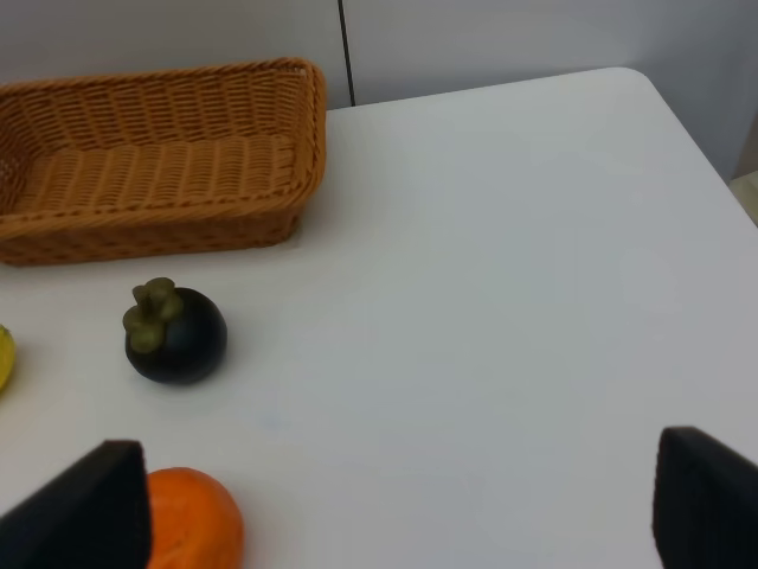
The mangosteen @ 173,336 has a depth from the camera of four hundred forty-two millimetres.
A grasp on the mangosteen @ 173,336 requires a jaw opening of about sixty-six millimetres.
